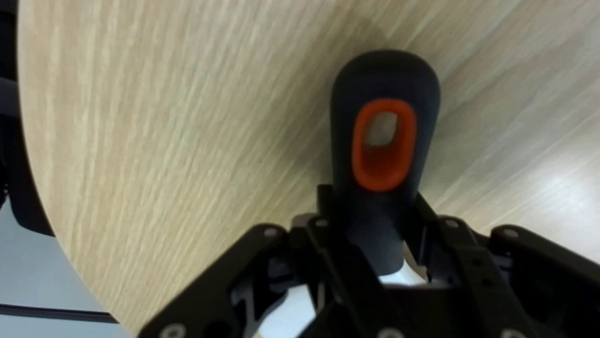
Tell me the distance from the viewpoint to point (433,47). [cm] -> Around 12.5 cm.
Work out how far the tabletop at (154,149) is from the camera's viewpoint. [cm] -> Roughly 17.4 cm.
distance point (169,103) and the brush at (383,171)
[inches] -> roughly 3.9 in
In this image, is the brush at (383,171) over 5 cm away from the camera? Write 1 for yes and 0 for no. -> 1
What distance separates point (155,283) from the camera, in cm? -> It's about 27.3 cm away.
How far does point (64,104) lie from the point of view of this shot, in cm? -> Close to 16.0 cm.
